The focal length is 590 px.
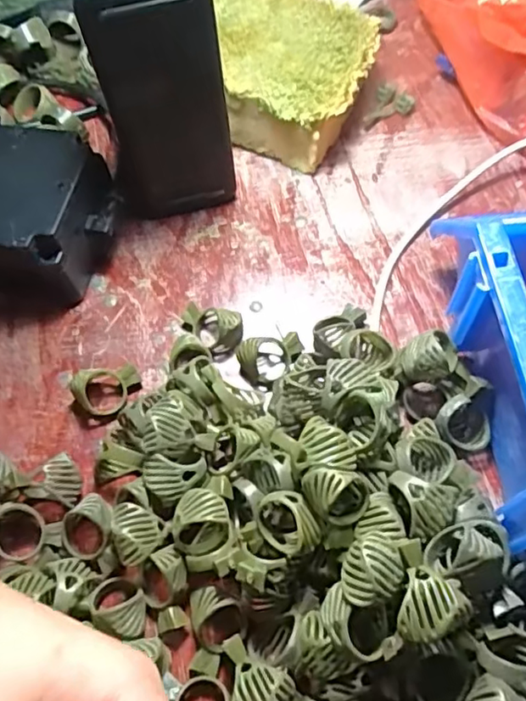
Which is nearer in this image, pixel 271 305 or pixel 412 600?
pixel 412 600

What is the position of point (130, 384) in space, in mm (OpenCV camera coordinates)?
(-64, 16, 284)

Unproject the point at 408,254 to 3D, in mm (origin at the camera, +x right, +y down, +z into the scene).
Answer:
(77, -51, 316)

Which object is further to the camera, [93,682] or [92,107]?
[92,107]

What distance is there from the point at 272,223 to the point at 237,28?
117mm

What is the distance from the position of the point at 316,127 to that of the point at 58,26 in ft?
0.64

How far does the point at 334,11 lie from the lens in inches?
13.53

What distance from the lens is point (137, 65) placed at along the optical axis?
250mm

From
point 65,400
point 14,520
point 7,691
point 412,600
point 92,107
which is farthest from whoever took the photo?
point 92,107

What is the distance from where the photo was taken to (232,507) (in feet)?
0.84

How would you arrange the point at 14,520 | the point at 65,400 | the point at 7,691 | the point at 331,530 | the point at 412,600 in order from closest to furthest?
1. the point at 7,691
2. the point at 412,600
3. the point at 331,530
4. the point at 14,520
5. the point at 65,400

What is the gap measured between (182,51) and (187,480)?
181 millimetres

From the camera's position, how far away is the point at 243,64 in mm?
322

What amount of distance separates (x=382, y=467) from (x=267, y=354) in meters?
0.09

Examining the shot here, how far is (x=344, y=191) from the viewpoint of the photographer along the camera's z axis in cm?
34.1

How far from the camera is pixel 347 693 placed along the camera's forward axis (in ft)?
0.68

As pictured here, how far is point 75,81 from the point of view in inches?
14.72

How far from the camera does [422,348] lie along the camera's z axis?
25.0 cm

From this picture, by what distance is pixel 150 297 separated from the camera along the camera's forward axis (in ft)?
1.02

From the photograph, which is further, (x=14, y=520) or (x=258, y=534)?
(x=14, y=520)

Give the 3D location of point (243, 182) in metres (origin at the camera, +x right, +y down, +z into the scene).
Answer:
(-0.012, -0.098, 0.345)

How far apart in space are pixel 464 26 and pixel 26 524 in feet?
1.21

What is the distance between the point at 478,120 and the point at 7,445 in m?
0.32
